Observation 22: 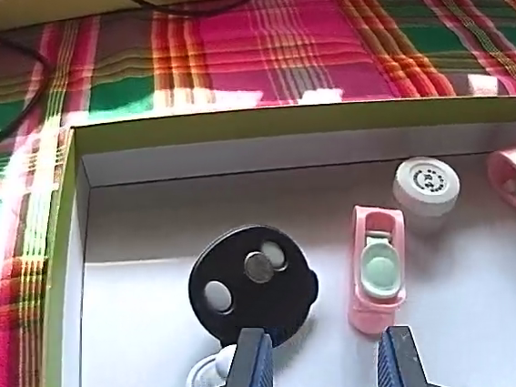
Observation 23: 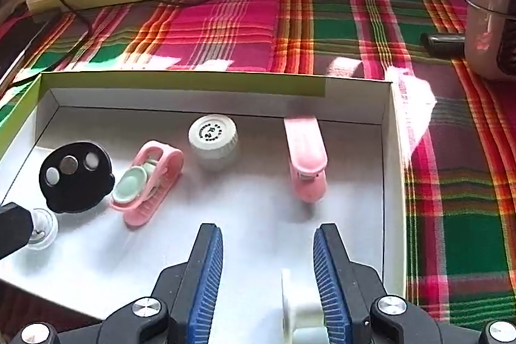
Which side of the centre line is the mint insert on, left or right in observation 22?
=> right
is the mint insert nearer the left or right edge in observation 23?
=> left
